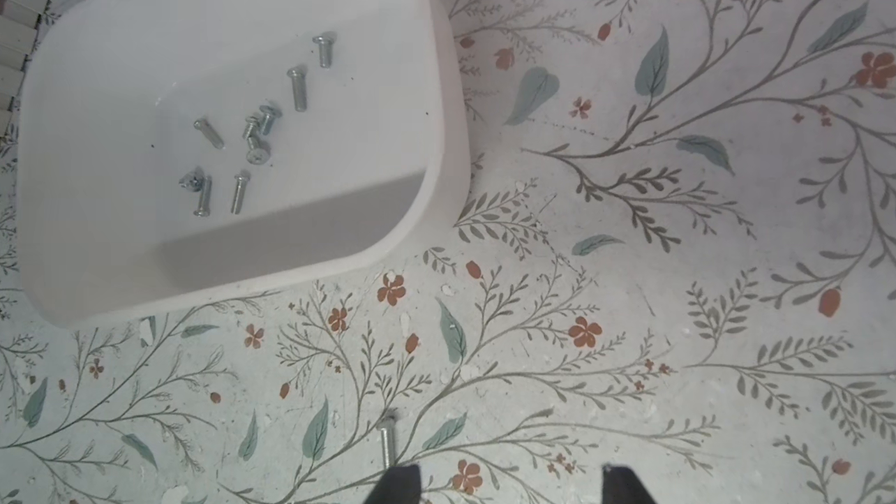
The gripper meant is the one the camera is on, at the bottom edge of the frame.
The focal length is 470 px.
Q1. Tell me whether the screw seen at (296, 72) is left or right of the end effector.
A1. Left.

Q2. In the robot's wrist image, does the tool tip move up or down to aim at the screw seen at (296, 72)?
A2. Up.

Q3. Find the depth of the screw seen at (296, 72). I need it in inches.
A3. 11.0 in.

